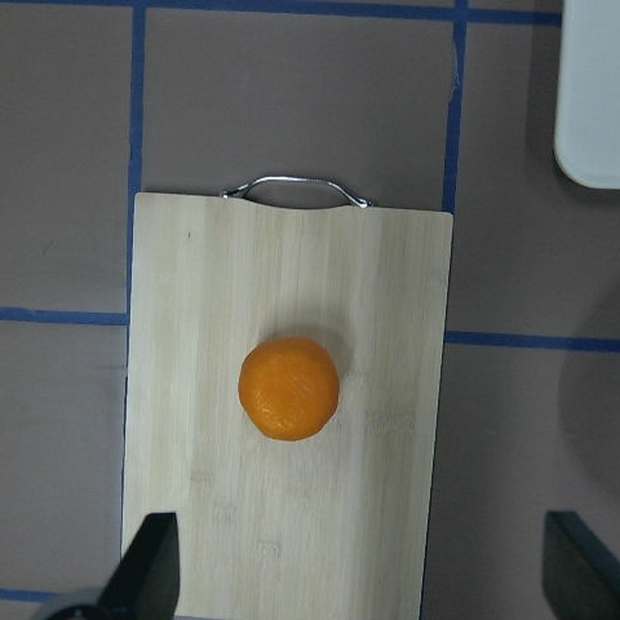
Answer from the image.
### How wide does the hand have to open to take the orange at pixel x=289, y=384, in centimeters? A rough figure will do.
I'd estimate 7cm.

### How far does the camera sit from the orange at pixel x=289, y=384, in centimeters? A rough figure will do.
Looks like 39cm.

